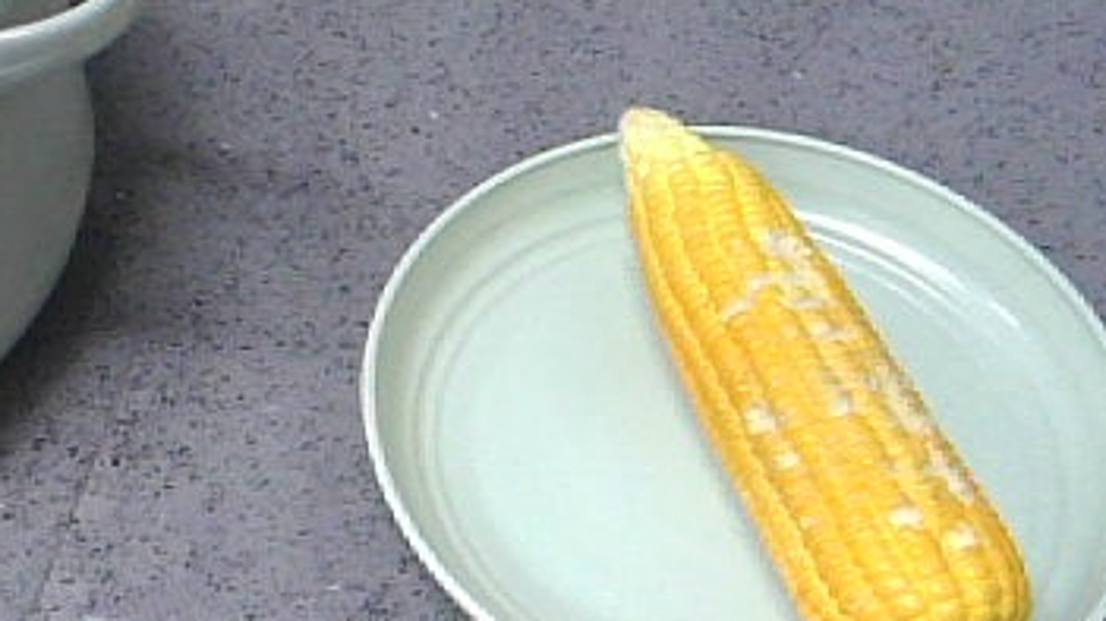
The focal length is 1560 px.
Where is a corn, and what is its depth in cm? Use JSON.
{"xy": [896, 559], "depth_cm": 34.3}
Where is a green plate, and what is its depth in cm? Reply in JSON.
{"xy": [546, 471], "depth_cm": 40.7}
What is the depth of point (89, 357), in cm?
43.8
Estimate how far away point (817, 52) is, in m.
0.516
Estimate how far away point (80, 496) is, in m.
0.411
